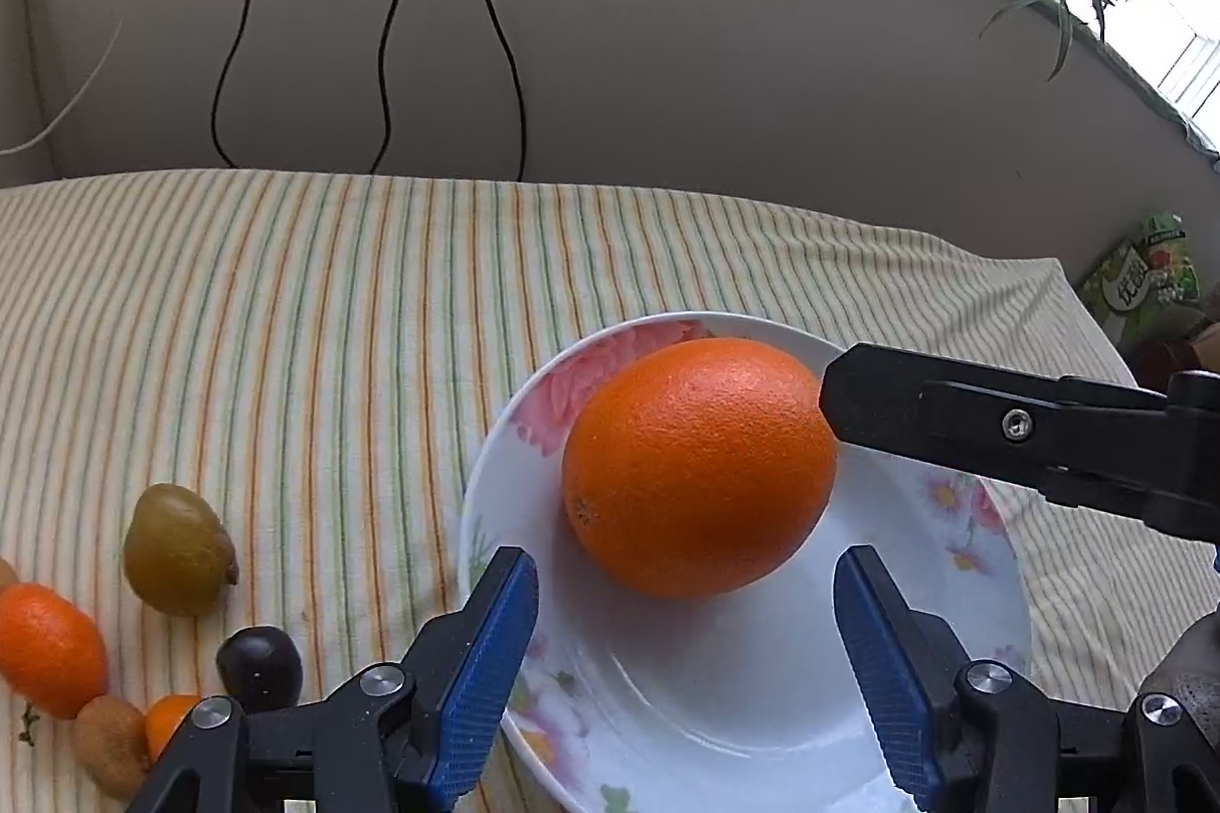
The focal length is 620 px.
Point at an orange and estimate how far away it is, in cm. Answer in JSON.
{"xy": [697, 468], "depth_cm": 13.5}
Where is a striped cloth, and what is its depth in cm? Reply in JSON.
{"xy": [300, 353], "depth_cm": 17.7}
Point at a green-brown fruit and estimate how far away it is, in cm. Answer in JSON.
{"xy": [176, 549], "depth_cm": 10.8}
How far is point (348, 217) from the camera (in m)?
0.22
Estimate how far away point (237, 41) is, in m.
0.26
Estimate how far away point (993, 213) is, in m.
0.60
